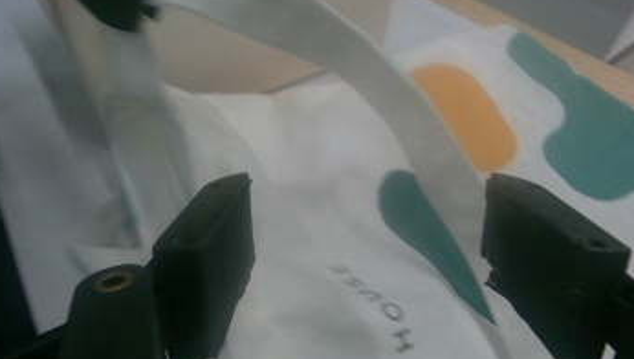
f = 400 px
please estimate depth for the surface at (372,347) The surface at (372,347) sits about 18.5 cm away.
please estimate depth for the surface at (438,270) The surface at (438,270) sits about 21.6 cm away.
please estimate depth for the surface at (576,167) The surface at (576,167) sits about 26.1 cm away.
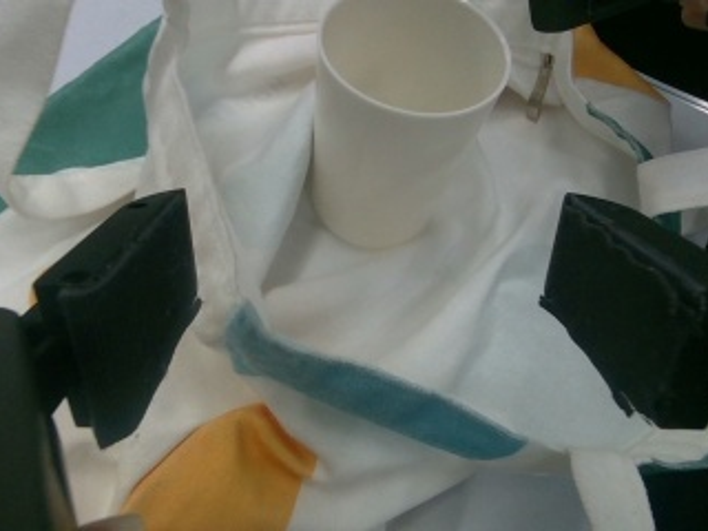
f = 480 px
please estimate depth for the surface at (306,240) The surface at (306,240) sits about 23.9 cm away.
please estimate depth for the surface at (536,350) The surface at (536,350) sits about 22.0 cm away.
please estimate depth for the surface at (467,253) The surface at (467,253) sits about 24.2 cm away.
